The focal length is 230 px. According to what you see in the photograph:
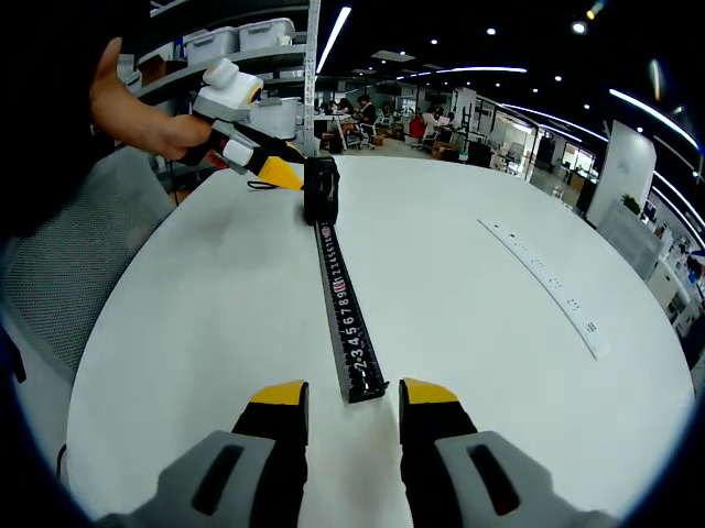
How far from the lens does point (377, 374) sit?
138mm

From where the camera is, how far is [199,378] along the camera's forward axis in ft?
0.44

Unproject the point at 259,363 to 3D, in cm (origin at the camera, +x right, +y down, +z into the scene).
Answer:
(-7.2, 6.7, 15.2)

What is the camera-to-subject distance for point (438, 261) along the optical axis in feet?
0.85

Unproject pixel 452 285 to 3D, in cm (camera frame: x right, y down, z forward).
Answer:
(9.9, 1.4, 22.7)

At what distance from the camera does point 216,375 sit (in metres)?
0.14

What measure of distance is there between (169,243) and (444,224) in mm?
422

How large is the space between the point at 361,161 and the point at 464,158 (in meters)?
4.44

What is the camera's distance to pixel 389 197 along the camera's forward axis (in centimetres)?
39.6

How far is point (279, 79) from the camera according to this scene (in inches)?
58.18

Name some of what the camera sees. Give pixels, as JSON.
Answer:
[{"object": "grey chair", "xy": [66, 319]}]

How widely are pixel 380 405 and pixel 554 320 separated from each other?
0.22 metres

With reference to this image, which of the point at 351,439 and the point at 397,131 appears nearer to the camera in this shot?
the point at 351,439

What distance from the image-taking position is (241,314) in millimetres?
186

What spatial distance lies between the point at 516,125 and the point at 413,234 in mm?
6764

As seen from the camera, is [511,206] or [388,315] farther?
[511,206]

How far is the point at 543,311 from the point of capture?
0.653 feet

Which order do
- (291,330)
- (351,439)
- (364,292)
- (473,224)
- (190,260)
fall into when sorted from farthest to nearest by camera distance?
(473,224) → (190,260) → (364,292) → (291,330) → (351,439)
